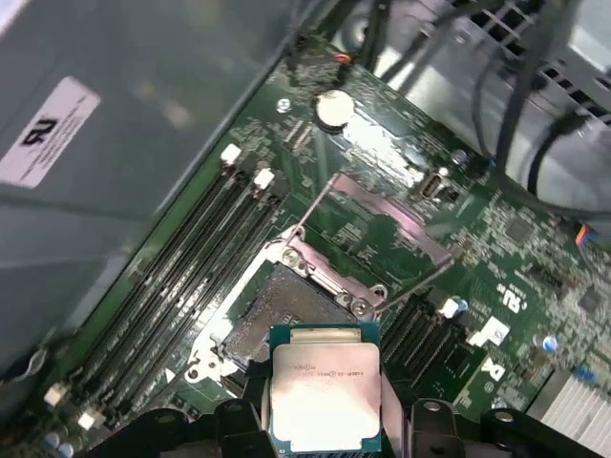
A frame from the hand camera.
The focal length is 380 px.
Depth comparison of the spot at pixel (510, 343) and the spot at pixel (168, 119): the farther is the spot at pixel (510, 343).
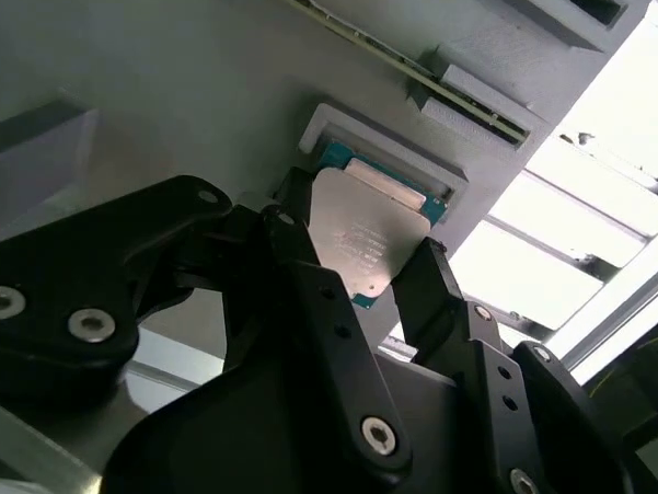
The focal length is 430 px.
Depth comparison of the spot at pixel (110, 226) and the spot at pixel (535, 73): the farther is the spot at pixel (535, 73).
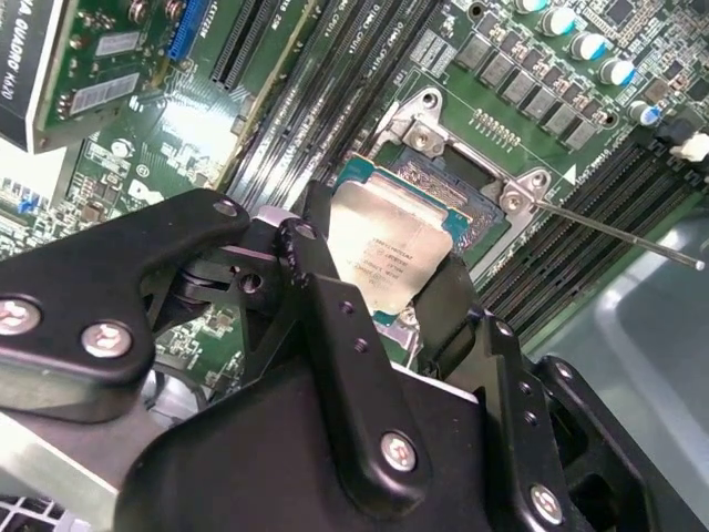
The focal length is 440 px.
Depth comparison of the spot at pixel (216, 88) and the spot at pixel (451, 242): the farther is the spot at pixel (216, 88).
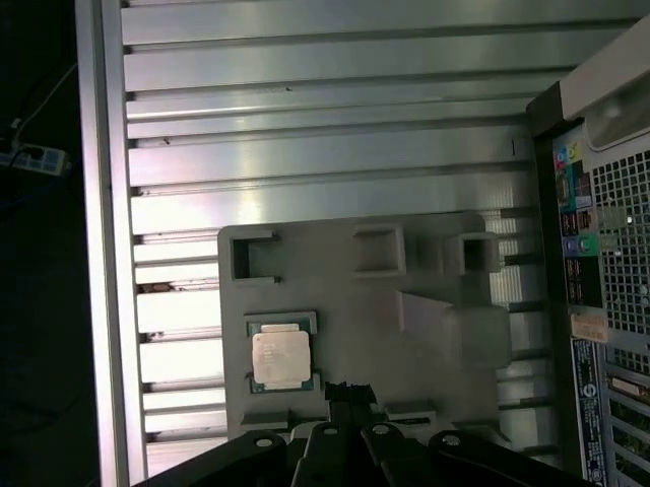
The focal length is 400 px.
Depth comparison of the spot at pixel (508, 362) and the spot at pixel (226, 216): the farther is the spot at pixel (226, 216).
